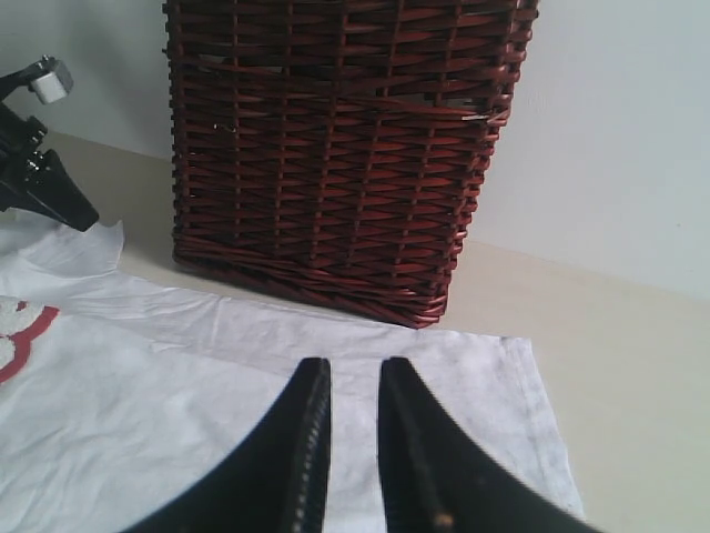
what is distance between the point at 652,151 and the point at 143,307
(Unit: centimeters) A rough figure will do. 52
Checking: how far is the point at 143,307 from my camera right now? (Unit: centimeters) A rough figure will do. 48
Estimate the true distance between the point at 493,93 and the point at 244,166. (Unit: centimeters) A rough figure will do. 21
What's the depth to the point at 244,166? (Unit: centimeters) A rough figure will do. 48
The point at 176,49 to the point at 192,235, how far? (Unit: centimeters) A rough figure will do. 17
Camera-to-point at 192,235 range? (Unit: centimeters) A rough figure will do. 53
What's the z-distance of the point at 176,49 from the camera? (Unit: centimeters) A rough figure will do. 44
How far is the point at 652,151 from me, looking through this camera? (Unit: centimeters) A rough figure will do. 57
